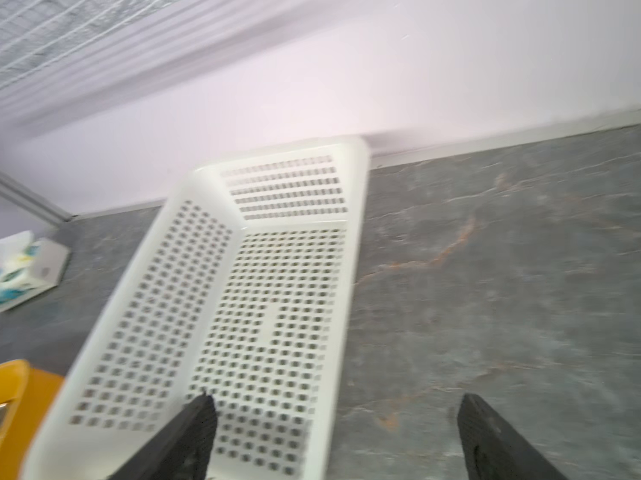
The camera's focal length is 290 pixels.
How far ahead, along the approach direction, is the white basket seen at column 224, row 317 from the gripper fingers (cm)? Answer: 23.9 cm
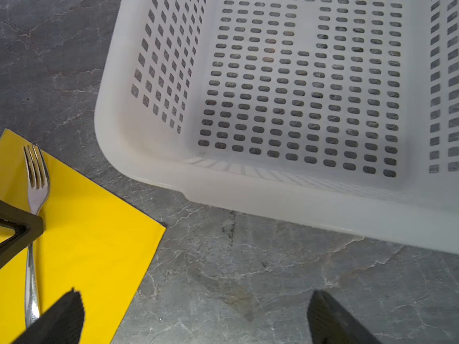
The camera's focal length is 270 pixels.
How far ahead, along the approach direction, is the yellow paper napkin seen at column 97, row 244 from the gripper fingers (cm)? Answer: 12.2 cm
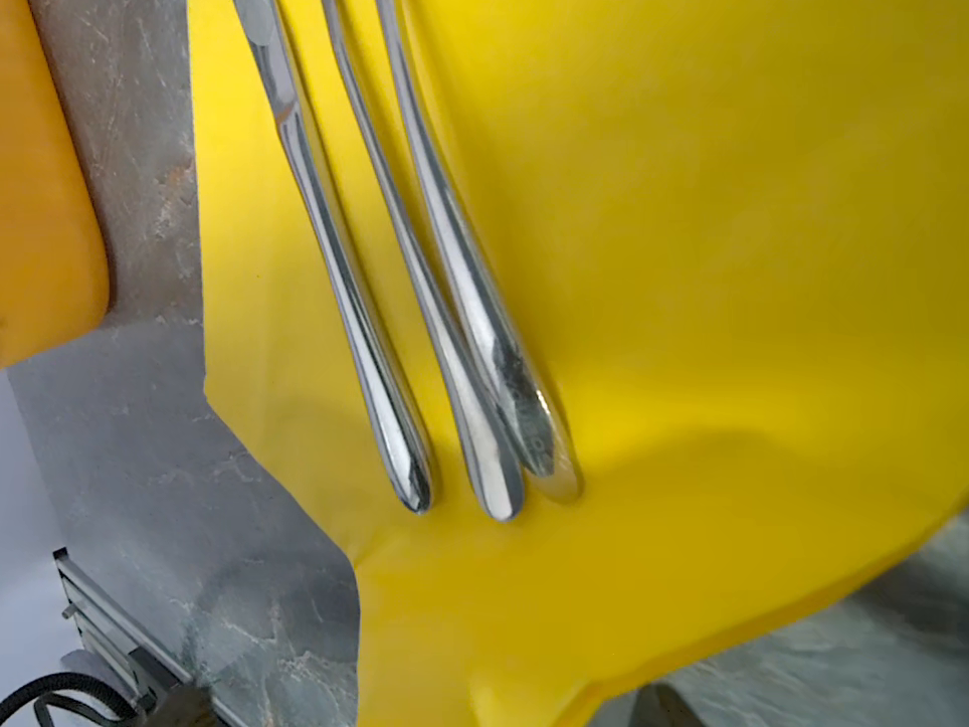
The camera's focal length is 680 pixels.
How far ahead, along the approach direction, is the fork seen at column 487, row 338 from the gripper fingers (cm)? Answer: 5.8 cm
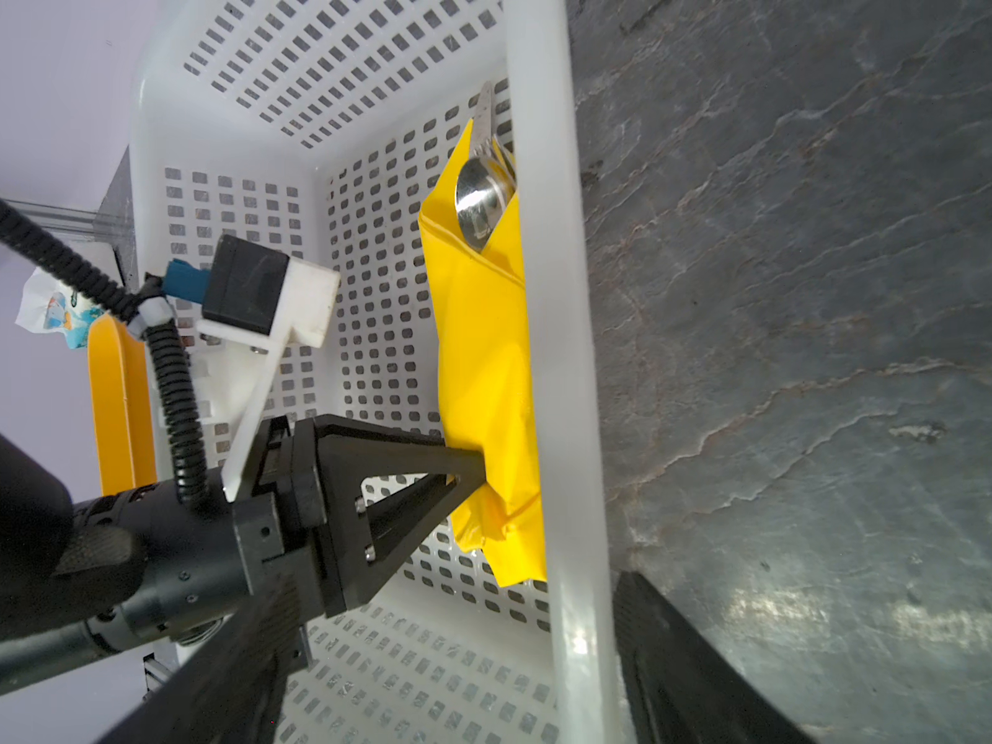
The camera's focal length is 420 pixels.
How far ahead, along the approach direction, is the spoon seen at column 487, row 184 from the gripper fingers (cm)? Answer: 13.6 cm
